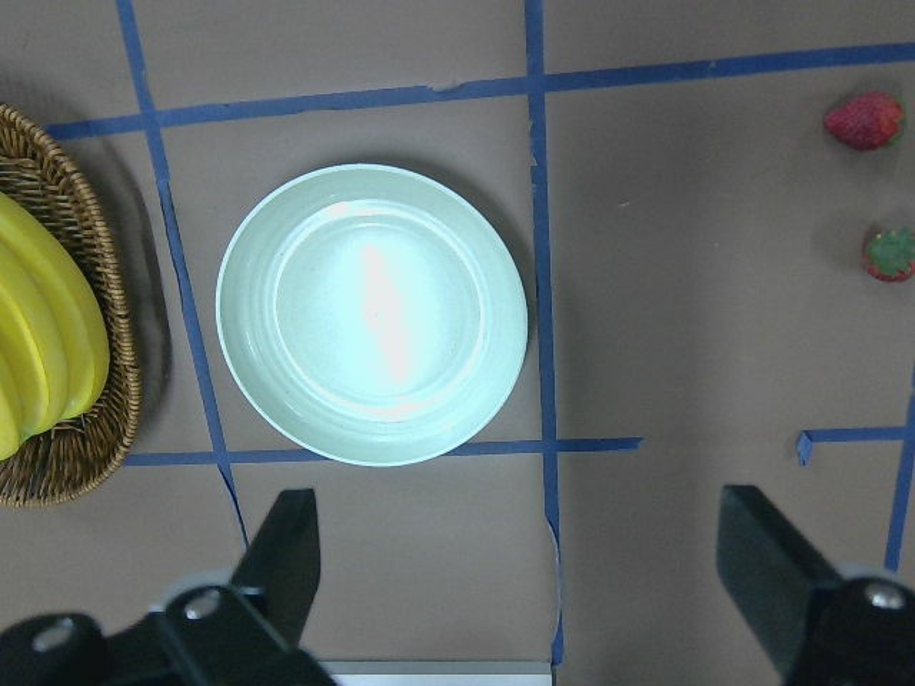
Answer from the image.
Input: Does the strawberry @ [868, 120] lie left or right of the jaws?
Output: right
Input: How far sideways must you move the gripper to be aligned with the plate @ [373, 310] in m? Number only. Count right as positive.
Output: -0.079
Input: Give the along-axis distance from the fingertip plane to the strawberry @ [868, 120]. (in m) Number only.
Output: 0.232
Input: How far forward until the jaws are level with the plate @ [373, 310] in m? Number only.
Output: 0.278
